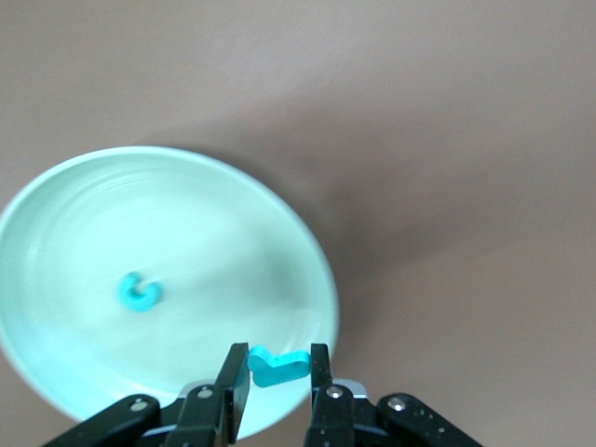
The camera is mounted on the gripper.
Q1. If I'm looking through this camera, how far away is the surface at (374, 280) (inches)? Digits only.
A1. 8.8

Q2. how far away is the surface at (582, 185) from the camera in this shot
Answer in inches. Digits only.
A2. 8.1

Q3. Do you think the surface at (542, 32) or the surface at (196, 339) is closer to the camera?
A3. surface at (542, 32)

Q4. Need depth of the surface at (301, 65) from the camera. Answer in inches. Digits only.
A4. 7.3

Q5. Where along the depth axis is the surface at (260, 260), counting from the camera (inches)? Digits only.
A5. 8.4

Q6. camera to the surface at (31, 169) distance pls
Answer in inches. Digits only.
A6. 8.0

